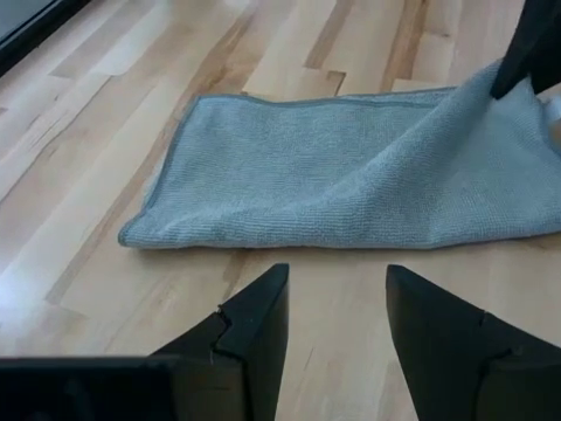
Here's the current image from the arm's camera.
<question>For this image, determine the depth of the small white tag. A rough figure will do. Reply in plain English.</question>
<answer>Around 29 centimetres.</answer>
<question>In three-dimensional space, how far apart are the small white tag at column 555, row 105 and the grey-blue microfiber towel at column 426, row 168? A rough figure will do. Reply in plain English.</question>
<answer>About 12 centimetres apart.</answer>
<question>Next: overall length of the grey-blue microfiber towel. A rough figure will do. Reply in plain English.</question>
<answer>It comes to about 29 centimetres.</answer>
